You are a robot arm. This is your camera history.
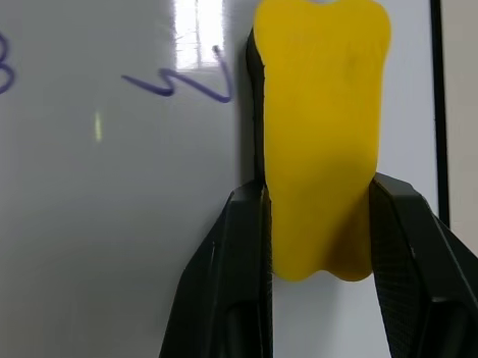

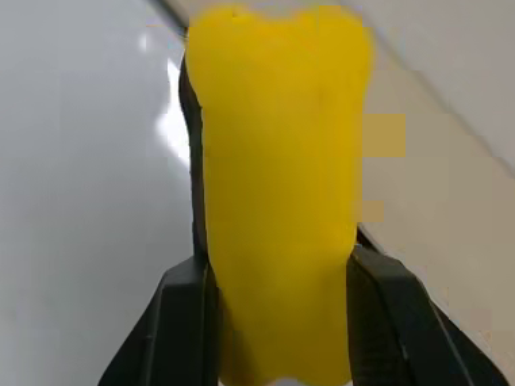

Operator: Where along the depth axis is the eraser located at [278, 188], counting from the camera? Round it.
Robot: 0.09 m.
